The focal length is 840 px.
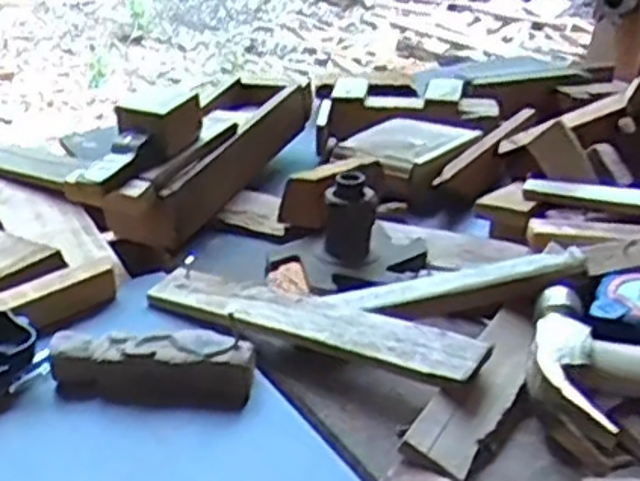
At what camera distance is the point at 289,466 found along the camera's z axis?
0.419 m

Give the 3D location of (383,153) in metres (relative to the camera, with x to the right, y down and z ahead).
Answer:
(0.054, -0.074, 0.731)

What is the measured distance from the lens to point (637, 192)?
24.28 inches

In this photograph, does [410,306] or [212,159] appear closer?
[410,306]

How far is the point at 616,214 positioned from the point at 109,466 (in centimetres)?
39.1

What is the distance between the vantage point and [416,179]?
0.693 meters

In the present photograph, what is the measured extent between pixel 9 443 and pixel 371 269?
0.262 meters

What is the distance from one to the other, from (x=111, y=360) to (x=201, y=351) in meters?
0.051

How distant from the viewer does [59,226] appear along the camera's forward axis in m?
0.701

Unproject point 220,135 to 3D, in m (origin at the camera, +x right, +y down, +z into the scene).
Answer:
(-0.083, -0.087, 0.701)

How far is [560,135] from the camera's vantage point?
2.155 feet

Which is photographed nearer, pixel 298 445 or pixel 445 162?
pixel 298 445

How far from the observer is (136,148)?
2.018 feet

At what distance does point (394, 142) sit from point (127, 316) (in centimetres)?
30.4

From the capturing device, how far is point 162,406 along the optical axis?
458 millimetres

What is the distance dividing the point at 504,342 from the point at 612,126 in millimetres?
304

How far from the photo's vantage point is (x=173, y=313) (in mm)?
541

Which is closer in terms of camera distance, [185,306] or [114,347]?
[114,347]

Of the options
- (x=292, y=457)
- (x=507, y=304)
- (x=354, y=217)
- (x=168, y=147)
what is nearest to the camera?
(x=292, y=457)

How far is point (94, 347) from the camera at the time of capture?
46.8 cm

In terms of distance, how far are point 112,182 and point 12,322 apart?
0.470 feet

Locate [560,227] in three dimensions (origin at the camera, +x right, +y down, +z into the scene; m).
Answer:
(0.169, -0.009, 0.611)

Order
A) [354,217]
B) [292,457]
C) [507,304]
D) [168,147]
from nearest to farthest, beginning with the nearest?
[292,457] < [507,304] < [354,217] < [168,147]
